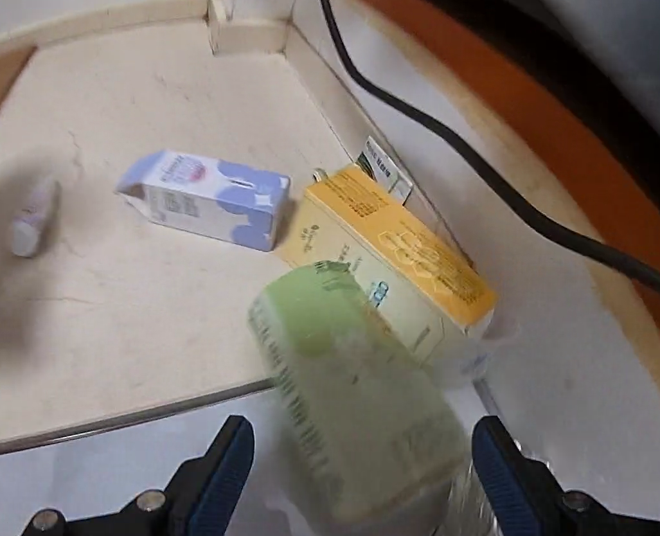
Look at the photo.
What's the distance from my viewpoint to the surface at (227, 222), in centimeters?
About 22.7 cm from the camera.
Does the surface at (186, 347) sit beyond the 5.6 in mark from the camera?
Yes
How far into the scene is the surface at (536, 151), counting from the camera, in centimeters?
Estimated at 15.4 cm.
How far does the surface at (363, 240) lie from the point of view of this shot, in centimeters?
The surface at (363, 240) sits about 19.6 cm away.
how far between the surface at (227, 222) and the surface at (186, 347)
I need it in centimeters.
They're about 7.6 cm apart.
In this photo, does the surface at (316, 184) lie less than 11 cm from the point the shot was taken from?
No
